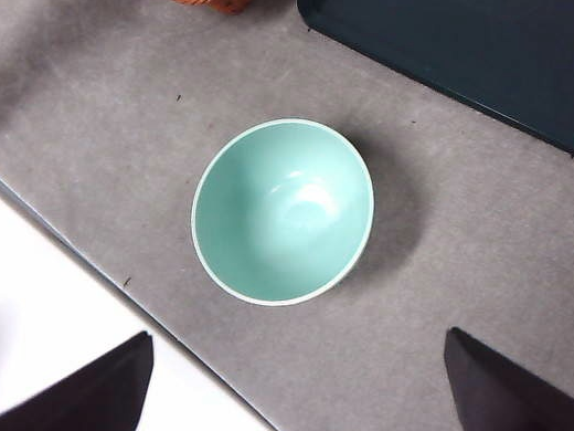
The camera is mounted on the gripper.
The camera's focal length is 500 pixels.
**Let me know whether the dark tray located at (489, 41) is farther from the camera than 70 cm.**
no

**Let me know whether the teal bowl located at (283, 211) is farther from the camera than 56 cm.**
no

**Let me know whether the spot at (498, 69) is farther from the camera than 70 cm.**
no

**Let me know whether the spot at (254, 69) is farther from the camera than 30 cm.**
yes

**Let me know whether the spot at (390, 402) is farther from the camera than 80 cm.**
no

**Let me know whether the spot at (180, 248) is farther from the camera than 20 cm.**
yes

